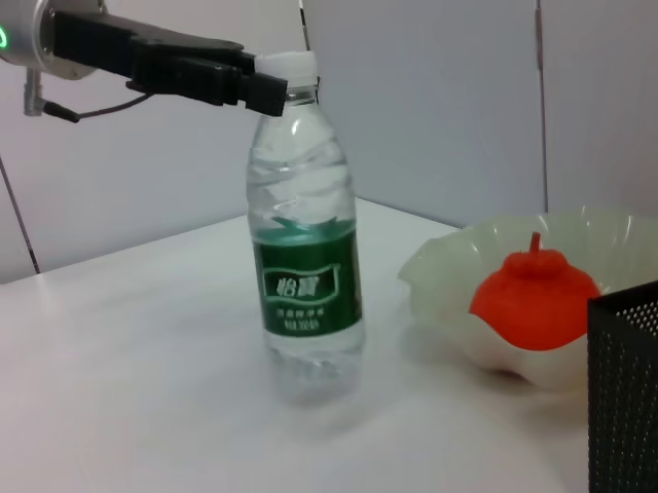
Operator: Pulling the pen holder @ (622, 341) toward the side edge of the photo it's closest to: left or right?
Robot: right
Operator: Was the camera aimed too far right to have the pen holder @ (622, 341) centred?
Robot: no
